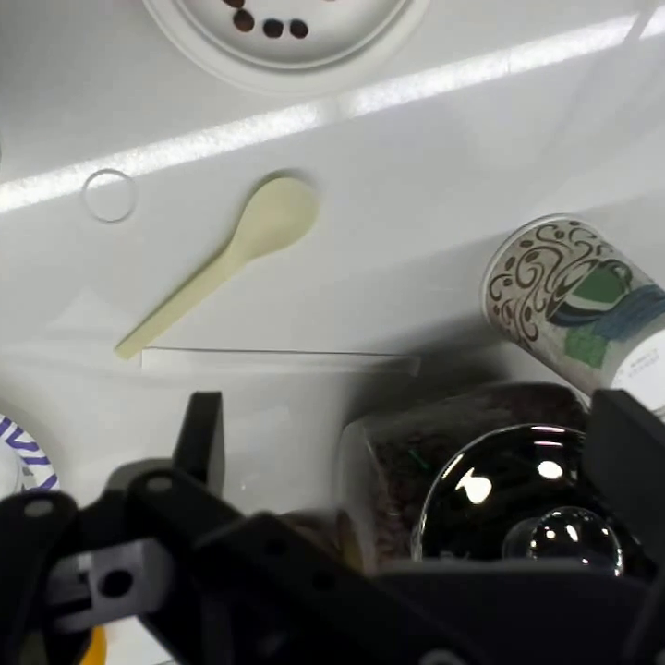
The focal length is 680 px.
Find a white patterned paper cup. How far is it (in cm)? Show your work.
Position in the image: (573, 301)
Endpoints: (560, 375), (641, 272)
Apparent span = sqrt((641 - 560)^2 + (375 - 272)^2) = 131 px
Physical span: about 6.7 cm
Depth = focal length * physical span / apparent span = 680 * 6.7 / 131 = 34.8 cm
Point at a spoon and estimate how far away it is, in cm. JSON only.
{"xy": [277, 220], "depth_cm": 37.1}
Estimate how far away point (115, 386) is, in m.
0.41
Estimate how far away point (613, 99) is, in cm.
37.7
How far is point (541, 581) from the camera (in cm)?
9.4
